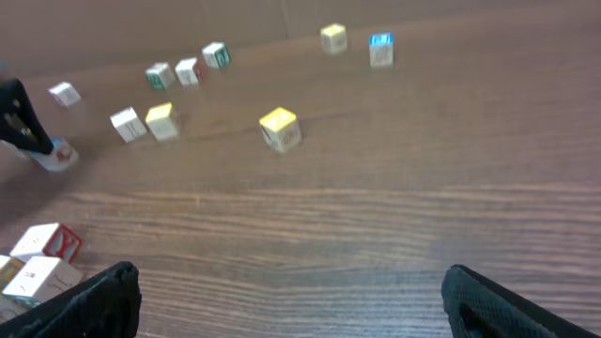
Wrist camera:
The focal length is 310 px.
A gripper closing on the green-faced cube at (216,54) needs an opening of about 3.9cm.
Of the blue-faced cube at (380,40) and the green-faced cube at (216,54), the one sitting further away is the green-faced cube.
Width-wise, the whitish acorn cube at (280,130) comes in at 3.8cm.
